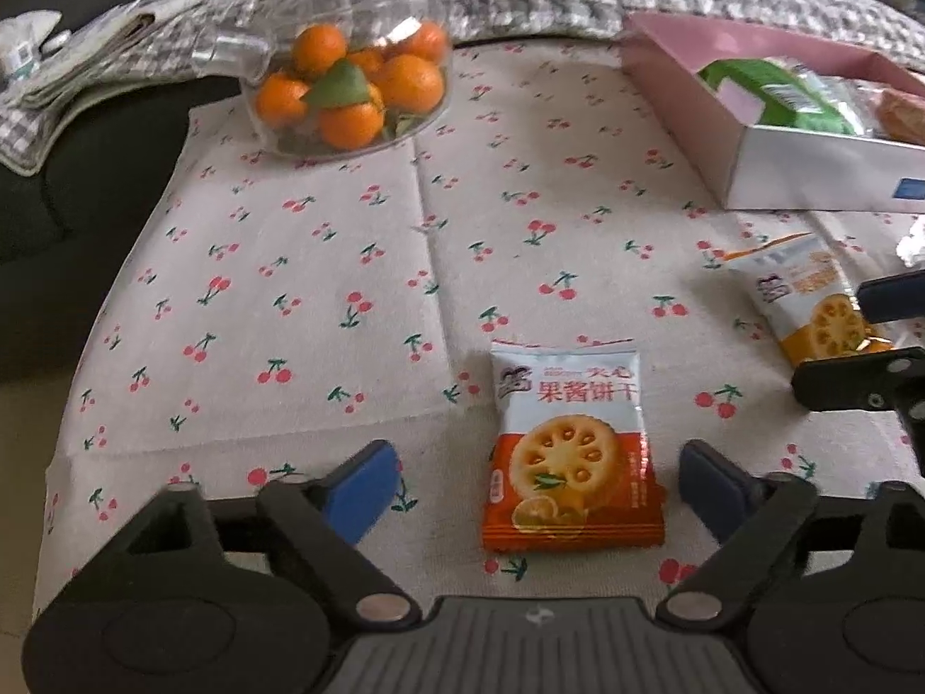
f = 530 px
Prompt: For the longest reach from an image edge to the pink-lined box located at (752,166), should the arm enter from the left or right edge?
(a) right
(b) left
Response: b

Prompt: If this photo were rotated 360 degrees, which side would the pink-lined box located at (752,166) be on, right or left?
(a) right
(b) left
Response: a

